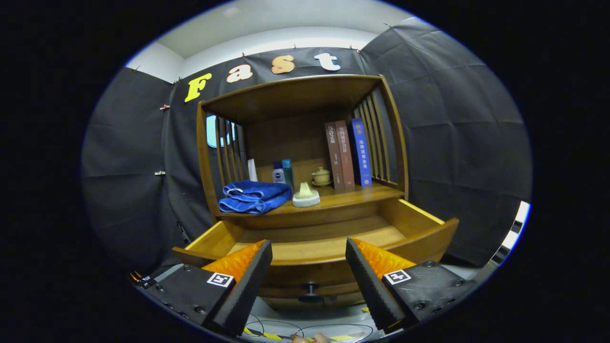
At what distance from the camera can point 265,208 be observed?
36.1cm

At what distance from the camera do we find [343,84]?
357mm

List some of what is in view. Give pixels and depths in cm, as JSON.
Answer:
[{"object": "towel", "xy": [254, 196], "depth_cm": 39.9}, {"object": "lidded cup", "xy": [321, 176], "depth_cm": 59.7}, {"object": "open drawer", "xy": [315, 238], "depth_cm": 40.1}]

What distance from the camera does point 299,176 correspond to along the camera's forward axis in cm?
69.9

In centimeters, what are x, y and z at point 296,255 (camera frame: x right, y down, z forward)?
(-3.0, 21.4, 33.1)

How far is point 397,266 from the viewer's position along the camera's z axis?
7.5 centimetres

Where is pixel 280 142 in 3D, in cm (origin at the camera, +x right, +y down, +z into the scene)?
(-12.5, -18.3, 68.3)

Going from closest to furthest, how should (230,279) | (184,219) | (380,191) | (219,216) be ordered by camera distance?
(230,279) < (219,216) < (380,191) < (184,219)

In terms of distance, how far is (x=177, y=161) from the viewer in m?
0.94

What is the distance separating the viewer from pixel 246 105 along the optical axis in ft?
1.41

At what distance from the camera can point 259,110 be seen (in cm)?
50.4

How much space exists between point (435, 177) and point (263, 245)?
943mm

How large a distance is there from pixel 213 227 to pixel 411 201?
3.502 ft

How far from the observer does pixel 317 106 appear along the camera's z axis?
55.4cm

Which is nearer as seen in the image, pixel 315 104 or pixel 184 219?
pixel 315 104

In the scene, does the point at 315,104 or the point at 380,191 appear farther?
the point at 315,104

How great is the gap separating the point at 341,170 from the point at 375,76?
1.216 feet

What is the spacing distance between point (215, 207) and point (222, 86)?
119.4 centimetres
